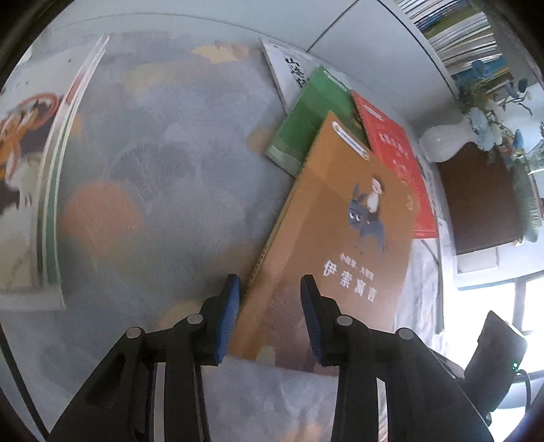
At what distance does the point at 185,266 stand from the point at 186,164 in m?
0.066

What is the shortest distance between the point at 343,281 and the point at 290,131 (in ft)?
0.434

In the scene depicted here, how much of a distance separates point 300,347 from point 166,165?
15.2 centimetres

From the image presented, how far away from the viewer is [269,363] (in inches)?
4.56

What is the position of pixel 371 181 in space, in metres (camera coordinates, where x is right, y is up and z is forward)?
(0.099, 0.044, 0.184)

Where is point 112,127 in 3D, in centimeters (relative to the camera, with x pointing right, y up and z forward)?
(-11.2, 7.1, 10.4)

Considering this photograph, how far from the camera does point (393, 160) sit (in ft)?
0.808

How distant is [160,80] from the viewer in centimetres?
13.0

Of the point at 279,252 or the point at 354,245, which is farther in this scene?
the point at 354,245

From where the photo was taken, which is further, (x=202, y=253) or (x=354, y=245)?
(x=354, y=245)

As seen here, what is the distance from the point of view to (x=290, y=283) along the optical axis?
13.0cm

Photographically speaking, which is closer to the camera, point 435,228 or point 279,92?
point 279,92

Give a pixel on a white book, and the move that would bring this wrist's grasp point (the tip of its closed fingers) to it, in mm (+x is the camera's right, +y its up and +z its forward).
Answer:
[289,65], offset (26, 247, 82)

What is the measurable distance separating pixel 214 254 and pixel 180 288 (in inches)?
1.16

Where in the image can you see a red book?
(394, 150)

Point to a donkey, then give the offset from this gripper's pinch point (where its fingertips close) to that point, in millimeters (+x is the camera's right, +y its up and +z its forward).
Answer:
(372, 229), offset (91, 32, 41)

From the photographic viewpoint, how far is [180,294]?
0.107 meters

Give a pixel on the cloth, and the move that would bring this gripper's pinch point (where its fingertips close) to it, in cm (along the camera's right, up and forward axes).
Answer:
(163, 170), offset (-6.8, 7.1, -1.2)

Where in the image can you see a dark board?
(483, 204)

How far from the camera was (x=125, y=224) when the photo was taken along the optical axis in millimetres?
101

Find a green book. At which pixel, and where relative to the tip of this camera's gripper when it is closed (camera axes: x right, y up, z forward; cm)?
(306, 126), offset (3.5, 13.0, 5.0)

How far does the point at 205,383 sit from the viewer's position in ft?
0.322

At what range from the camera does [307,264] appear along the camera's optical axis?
137 mm
